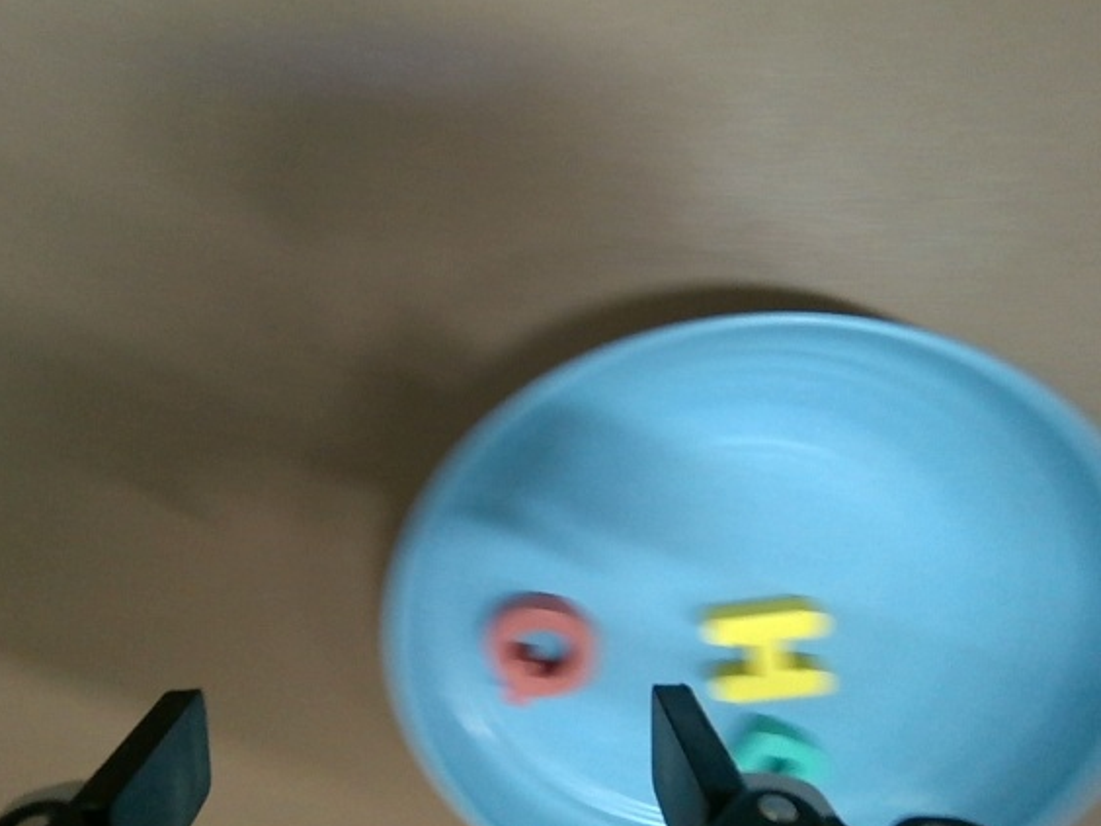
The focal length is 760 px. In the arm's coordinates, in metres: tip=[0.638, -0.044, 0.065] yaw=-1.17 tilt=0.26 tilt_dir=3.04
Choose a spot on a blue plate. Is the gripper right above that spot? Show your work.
Blue plate: pixel (789, 457)
Where the gripper would land: (465, 564)
Gap right in the picture: about 0.089 m
Gap up in the picture: about 0.032 m
Picture right, in the arm's axes = (cos(yaw), sin(yaw)) = (cos(-1.17), sin(-1.17)) = (0.390, -0.921)
Picture up, in the arm's axes = (-sin(yaw), cos(yaw)) = (0.921, 0.390)
Move = gap right * picture right + gap up * picture up = 0.089 * (0.390, -0.921) + 0.032 * (0.921, 0.390) = (0.064, -0.069) m
New position = tip + move = (0.638, -0.044) + (0.064, -0.069) = (0.702, -0.113) m
Length of the move = sqrt(0.064^2 + (-0.069)^2) = 0.094 m
Lined up (within 0.02 m)? 0.094 >= 0.02, so no
